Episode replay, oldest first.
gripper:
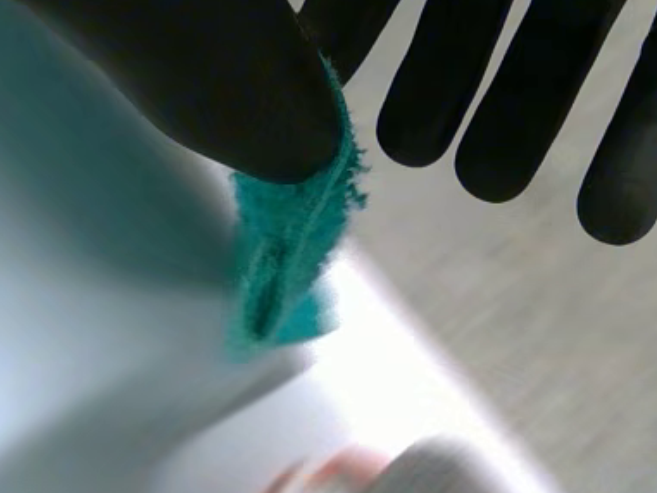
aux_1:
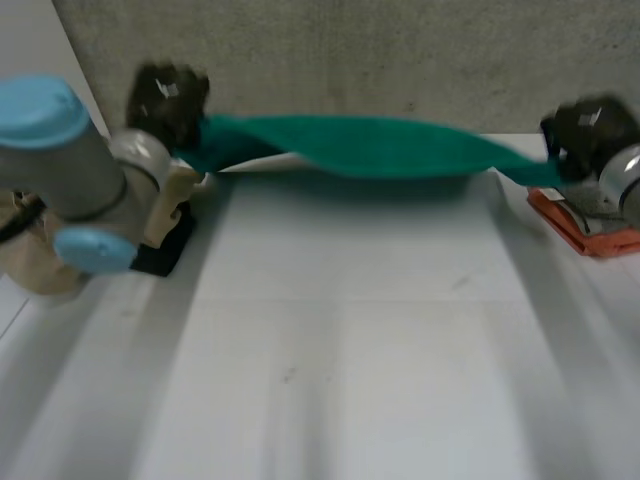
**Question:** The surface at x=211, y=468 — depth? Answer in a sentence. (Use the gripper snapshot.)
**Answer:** It's roughly 322 millimeters from the lens.

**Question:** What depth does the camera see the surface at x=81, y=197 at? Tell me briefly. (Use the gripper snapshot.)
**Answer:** Estimated at 387 millimeters.

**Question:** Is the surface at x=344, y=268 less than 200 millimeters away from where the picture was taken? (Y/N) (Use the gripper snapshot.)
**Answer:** N

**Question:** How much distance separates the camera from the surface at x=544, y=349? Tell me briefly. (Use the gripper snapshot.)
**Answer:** Approximately 580 millimeters.

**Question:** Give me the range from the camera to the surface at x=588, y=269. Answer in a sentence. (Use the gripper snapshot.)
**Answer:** I'd say 550 millimeters.

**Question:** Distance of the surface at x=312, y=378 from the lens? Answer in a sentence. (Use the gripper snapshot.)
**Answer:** Its depth is about 427 millimeters.

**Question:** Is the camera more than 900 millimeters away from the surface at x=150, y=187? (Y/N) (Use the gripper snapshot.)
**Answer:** N

